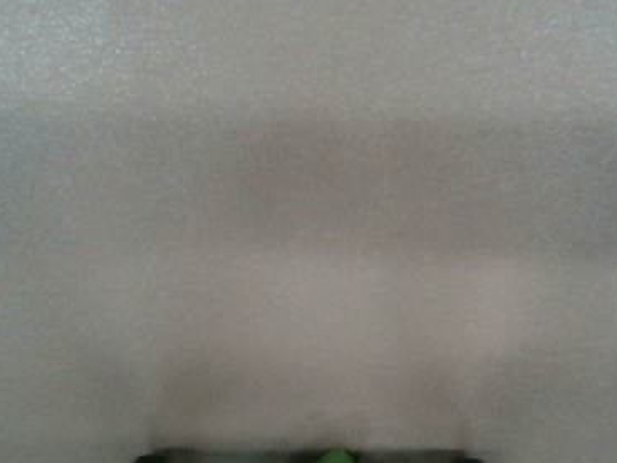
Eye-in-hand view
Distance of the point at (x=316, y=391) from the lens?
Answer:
I'd say 146 millimetres.
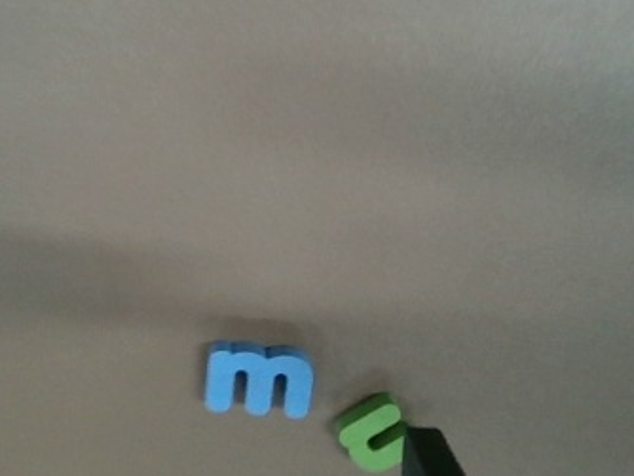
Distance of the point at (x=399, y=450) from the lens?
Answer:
I'd say 274 millimetres.
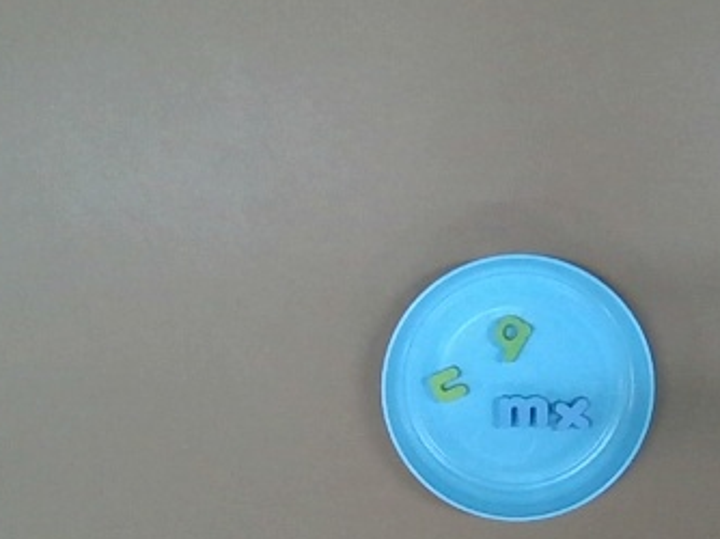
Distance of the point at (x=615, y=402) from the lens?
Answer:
I'd say 607 millimetres.
